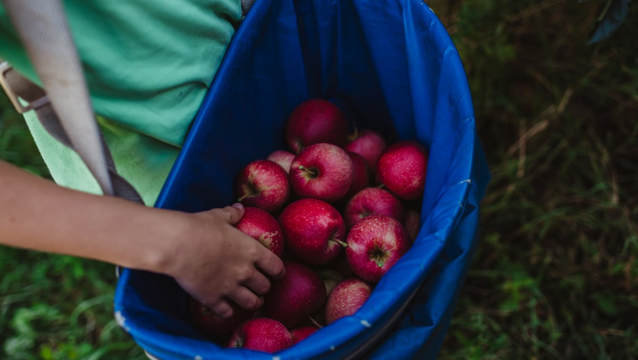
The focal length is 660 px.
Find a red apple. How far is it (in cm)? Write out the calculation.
Location: (312, 231)
Opposite edges: (289, 204), (336, 257)
Size in the image = sqrt((336 - 289)**2 + (257 - 204)**2) = 71 px
Actual size ~ 7.4 cm
Distance from the camera = focal length * actual size / size in the image = 660 * 7.4 / 71 = 68.8 cm
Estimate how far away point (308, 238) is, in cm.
68.5
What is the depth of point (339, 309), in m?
0.659
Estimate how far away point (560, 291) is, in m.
0.903
